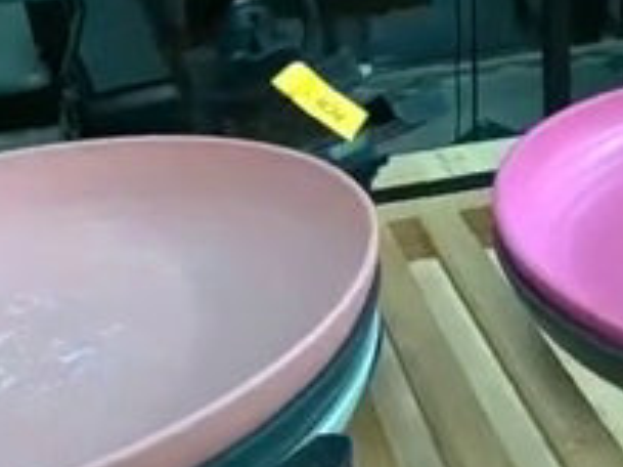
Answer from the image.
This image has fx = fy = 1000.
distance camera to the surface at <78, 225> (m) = 0.32
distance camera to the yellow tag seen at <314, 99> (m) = 0.43
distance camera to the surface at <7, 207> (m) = 0.33
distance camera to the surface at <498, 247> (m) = 0.27
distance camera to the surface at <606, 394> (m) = 0.25
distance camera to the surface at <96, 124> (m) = 0.62
